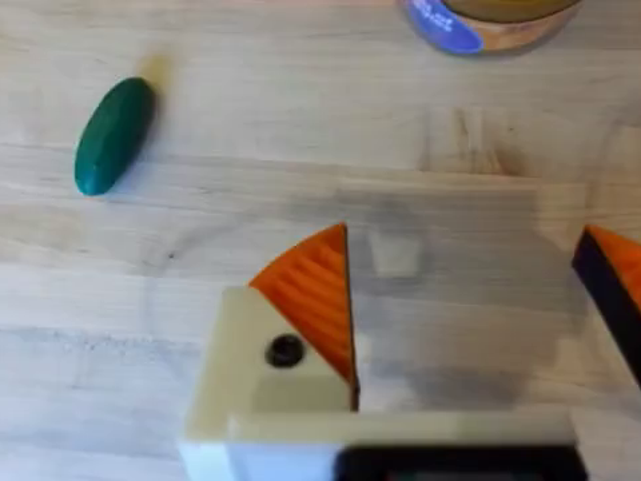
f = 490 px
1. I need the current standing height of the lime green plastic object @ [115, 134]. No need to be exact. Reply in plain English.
The lime green plastic object @ [115, 134] stands 3 centimetres high.
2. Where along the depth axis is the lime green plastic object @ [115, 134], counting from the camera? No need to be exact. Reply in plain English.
The lime green plastic object @ [115, 134] lies at roughly 35 centimetres from the camera.
